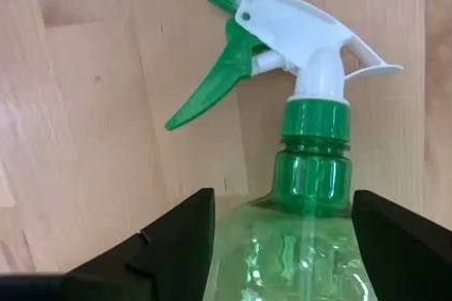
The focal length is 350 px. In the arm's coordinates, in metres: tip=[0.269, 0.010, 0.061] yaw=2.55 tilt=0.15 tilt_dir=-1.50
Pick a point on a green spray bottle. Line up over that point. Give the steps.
Green spray bottle: at (305, 201)
Where the gripper would land: (289, 190)
Gap right in the image: about 0.006 m
Gap up in the image: about -0.003 m
Image right, in the arm's axes = (cos(yaw), sin(yaw)) = (cos(2.55), sin(2.55)) = (-0.830, 0.558)
Image up, in the arm's axes = (-sin(yaw), cos(yaw)) = (-0.558, -0.830)
Move = gap right * image right + gap up * image up = 0.006 * (-0.830, 0.558) + (-0.003) * (-0.558, -0.830) = (-0.003, 0.006) m
Goal = tip + move = (0.269, 0.010) + (-0.003, 0.006) = (0.266, 0.016) m
Distance to move = sqrt((-0.003)^2 + 0.006^2) = 0.007 m
Lined up already (within 0.02 m)? 0.007 < 0.02, so yes
